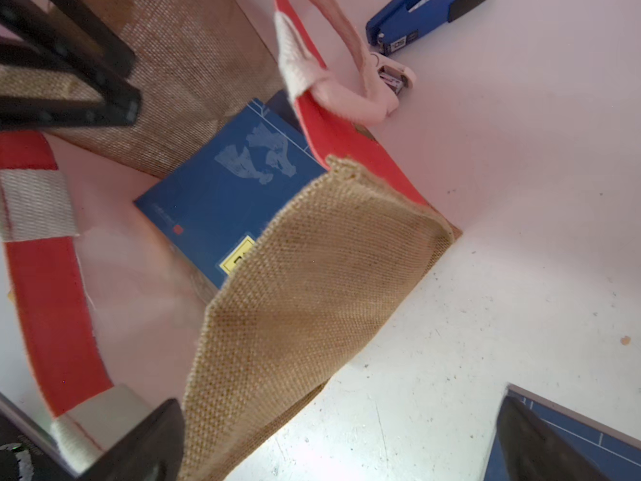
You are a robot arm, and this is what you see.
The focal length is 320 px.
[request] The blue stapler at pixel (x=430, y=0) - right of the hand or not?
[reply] Yep
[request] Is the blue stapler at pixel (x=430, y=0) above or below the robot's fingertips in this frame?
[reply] In the frame, the blue stapler at pixel (x=430, y=0) is above the robot's fingertips.
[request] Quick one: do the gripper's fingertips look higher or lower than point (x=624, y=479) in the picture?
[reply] The gripper's fingertips are higher in the picture.
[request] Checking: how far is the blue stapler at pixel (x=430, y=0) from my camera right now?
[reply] The camera is 14.8 inches from the blue stapler at pixel (x=430, y=0).
